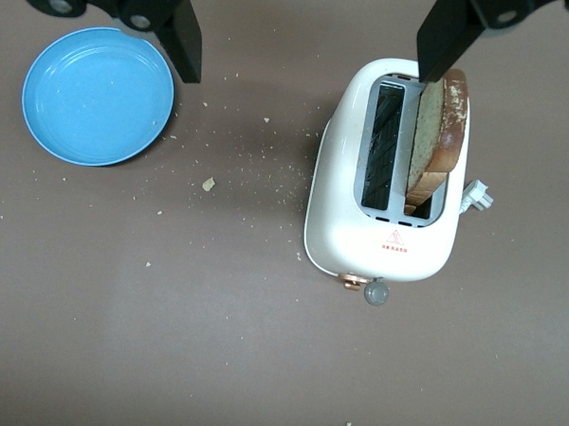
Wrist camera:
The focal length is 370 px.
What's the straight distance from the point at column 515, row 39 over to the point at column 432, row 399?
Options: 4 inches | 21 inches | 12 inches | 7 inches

21 inches

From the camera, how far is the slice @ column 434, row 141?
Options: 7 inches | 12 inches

12 inches

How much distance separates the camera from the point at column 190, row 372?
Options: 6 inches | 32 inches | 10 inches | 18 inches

18 inches

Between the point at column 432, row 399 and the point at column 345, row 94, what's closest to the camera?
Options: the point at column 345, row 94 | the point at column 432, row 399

the point at column 345, row 94

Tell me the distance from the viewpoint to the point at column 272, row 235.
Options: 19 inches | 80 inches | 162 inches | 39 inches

19 inches

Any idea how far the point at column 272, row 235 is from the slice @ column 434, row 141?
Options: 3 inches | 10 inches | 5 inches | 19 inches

10 inches

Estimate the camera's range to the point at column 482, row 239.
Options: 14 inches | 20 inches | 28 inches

20 inches

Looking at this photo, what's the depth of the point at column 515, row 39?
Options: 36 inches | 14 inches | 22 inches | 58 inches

22 inches

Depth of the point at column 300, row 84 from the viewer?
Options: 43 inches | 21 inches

21 inches

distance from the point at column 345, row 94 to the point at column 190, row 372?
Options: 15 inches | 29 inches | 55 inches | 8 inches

15 inches

